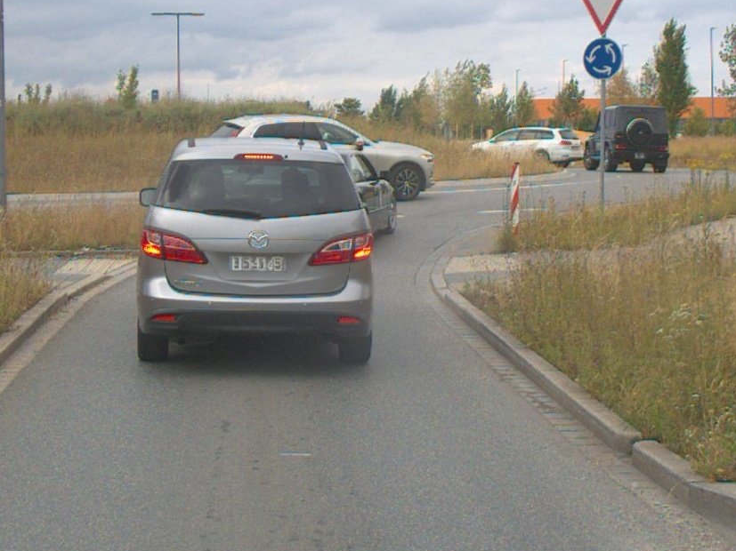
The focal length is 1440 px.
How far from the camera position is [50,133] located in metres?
36.9

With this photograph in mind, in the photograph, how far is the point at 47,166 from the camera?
33666 mm

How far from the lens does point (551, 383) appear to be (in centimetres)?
981

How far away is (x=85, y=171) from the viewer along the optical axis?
110 ft

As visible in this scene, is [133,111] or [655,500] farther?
[133,111]

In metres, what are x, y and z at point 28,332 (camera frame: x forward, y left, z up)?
(11.39, 2.71, -0.44)

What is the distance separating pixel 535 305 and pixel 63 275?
700 centimetres

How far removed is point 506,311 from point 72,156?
2400cm

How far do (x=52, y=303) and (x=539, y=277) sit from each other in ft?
14.4

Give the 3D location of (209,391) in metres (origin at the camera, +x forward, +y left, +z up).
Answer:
(9.61, 1.06, -0.74)

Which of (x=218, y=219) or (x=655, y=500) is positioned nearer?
(x=655, y=500)

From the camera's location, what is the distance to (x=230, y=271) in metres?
9.85

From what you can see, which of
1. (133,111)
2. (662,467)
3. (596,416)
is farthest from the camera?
(133,111)

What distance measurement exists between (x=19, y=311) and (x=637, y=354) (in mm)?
5209

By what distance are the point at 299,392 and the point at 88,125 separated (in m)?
28.9

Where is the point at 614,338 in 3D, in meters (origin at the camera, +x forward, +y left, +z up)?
(9.58, -1.60, -0.38)

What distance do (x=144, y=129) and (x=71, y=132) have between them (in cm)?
186

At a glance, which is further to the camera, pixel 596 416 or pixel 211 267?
pixel 211 267

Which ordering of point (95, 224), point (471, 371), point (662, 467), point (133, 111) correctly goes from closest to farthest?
point (662, 467)
point (471, 371)
point (95, 224)
point (133, 111)

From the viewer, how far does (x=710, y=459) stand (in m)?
6.97

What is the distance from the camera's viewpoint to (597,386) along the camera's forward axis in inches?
360

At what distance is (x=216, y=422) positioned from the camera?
8.38 meters

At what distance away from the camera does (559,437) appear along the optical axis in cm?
832
